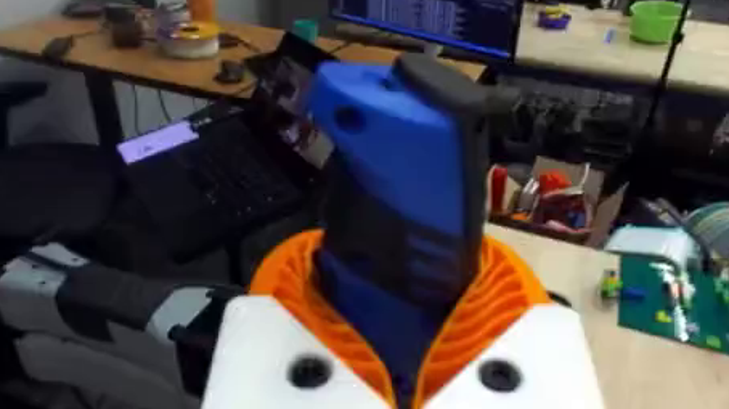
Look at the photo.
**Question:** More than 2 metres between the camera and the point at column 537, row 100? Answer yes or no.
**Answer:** Yes

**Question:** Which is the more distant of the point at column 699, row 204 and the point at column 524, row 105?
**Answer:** The point at column 524, row 105

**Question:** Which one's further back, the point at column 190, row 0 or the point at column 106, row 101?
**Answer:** The point at column 106, row 101

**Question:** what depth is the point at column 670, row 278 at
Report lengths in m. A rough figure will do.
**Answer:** ~0.8 metres

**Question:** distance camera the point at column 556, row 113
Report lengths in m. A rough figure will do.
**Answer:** ~2.9 metres

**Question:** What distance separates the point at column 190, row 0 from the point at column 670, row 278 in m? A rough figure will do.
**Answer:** ~1.7 metres

